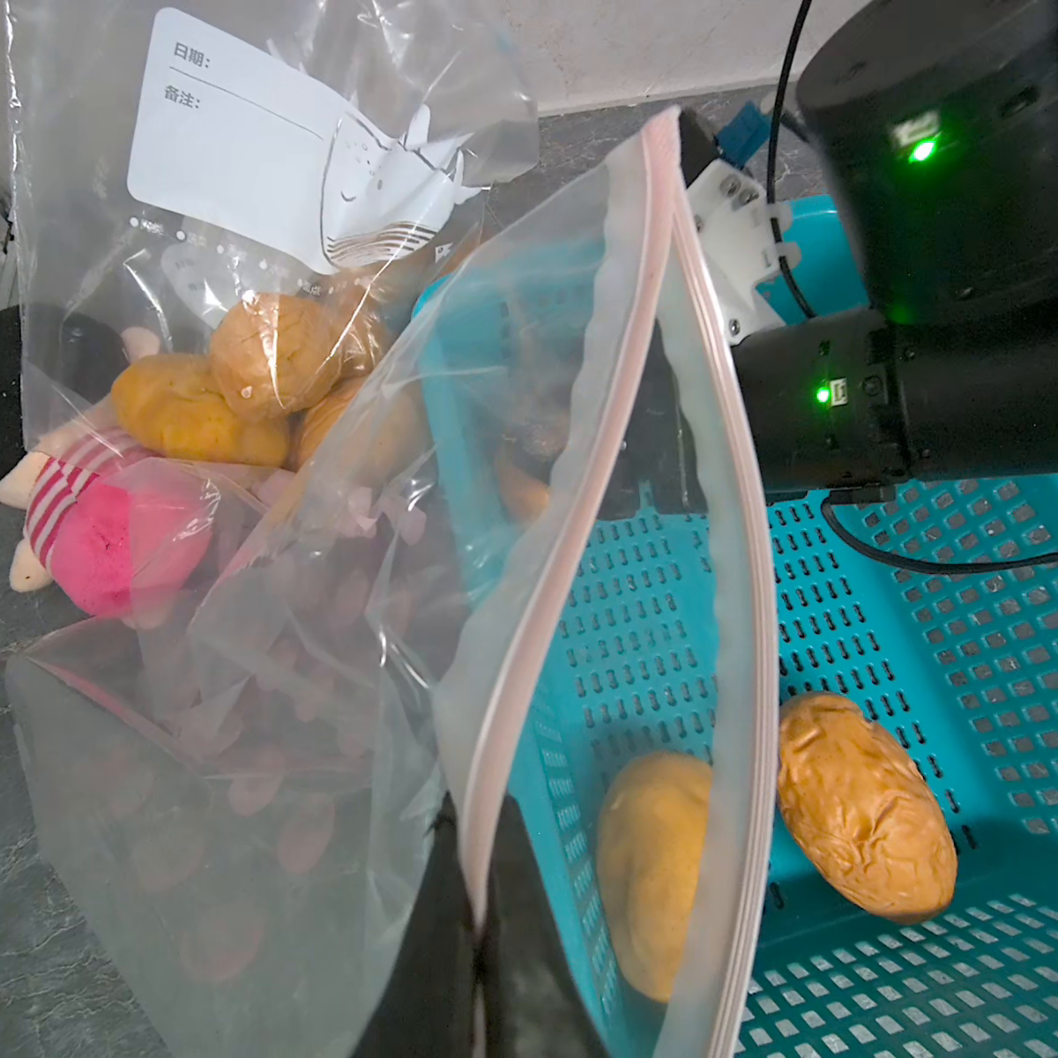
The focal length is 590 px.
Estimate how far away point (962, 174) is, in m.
0.128
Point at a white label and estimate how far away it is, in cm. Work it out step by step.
Location: (257, 152)
Edge pixels: (260, 242), (322, 85)
Size in the image = √((322 − 260)² + (242 − 85)²) = 169 px
Physical size ≈ 7.3 cm
Distance = focal length × physical size / size in the image = 590 × 7.3 / 169 = 25.5 cm
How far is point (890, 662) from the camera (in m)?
0.317
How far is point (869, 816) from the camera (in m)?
0.240
